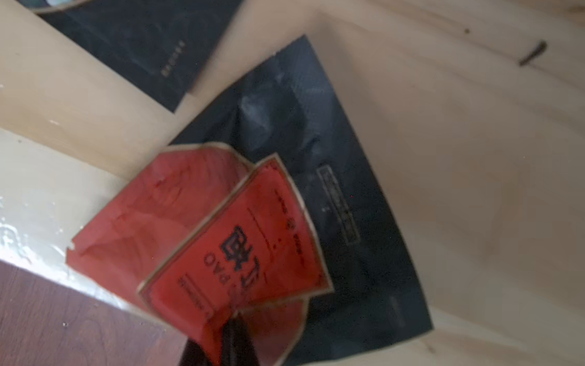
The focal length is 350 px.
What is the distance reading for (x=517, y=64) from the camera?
11.0 cm

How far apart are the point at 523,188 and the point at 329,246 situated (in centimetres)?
6.0

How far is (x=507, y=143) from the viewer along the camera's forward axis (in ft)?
0.372

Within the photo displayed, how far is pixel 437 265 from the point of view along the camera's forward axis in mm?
116

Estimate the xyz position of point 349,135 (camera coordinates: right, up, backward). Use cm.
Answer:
(1.4, 1.2, -9.9)

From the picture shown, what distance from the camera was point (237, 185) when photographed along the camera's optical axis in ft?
0.307

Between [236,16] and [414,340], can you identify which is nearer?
[236,16]

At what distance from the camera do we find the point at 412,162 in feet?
0.355

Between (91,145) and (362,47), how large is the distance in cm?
8.0

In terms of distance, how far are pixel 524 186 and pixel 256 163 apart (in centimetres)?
7.9

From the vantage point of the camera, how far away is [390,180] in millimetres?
108

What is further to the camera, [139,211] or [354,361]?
[354,361]

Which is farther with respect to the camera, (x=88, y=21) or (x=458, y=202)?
(x=458, y=202)

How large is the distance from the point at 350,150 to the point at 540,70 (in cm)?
5.9

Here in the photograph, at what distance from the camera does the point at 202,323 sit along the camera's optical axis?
0.284 feet

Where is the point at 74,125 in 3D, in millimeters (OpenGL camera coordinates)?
(-61, 15, -87)

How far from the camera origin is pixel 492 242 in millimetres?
118

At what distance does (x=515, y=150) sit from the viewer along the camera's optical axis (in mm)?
114

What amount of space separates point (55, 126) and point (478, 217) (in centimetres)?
12.4

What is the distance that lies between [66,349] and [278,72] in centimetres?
29.2

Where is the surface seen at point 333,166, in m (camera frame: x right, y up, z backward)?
(0.010, 0.005, -0.100)
